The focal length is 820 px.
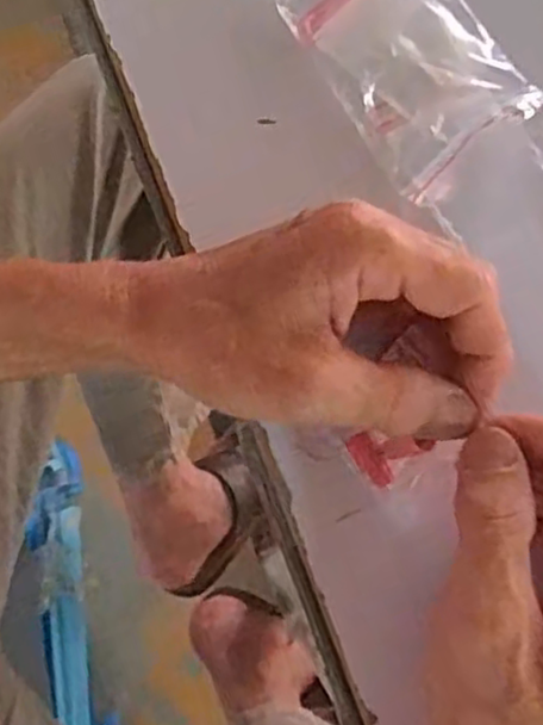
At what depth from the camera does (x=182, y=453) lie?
2.508ft

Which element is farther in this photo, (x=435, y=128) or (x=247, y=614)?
(x=247, y=614)

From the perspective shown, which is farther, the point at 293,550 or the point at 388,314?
the point at 293,550

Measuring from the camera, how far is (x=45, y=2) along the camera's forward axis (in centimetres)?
123.8

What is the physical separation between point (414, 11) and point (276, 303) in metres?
0.182

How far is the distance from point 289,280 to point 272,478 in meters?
0.094

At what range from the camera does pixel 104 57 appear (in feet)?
1.166

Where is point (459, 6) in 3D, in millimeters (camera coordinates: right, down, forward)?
(84, -161, 360)

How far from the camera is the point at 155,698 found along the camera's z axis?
1010 millimetres

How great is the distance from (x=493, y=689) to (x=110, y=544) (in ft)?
2.500

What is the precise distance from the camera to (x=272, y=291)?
0.849 feet

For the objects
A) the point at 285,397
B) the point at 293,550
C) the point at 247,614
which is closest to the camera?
the point at 285,397

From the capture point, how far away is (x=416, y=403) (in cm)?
26.7

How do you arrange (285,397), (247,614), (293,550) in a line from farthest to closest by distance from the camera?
(247,614) > (293,550) > (285,397)

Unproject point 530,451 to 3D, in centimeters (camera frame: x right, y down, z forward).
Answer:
(8.3, 2.7, 27.4)

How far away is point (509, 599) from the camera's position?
24.7 cm

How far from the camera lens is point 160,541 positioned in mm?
779

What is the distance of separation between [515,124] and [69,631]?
26.69 inches

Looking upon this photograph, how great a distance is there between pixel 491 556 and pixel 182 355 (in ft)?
0.365

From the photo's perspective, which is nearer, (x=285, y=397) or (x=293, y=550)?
(x=285, y=397)

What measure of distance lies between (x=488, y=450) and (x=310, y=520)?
93 mm

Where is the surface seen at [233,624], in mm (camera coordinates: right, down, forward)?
(-37, 238, 783)

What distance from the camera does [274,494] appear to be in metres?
0.322
